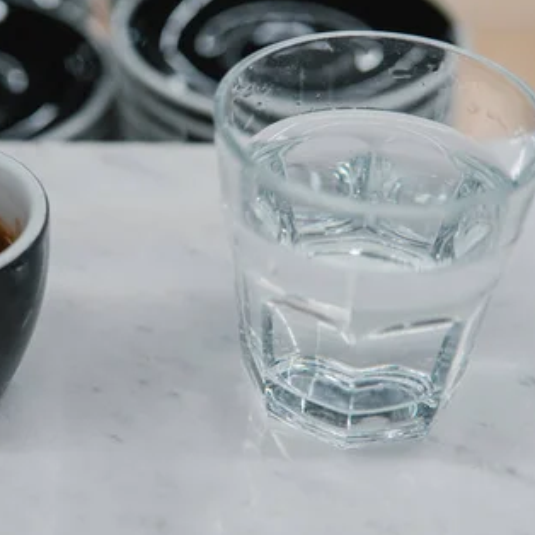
How far is the glass rim at pixel (367, 207) away from the clear glass of water at pixel (372, 222) in m?
0.031 m
Find the depth of the glass rim at pixel (367, 207). Answer in m.
0.379 m
Guess how far the clear glass of water at pixel (372, 222) is from the lens. Answer in m.
0.409 m
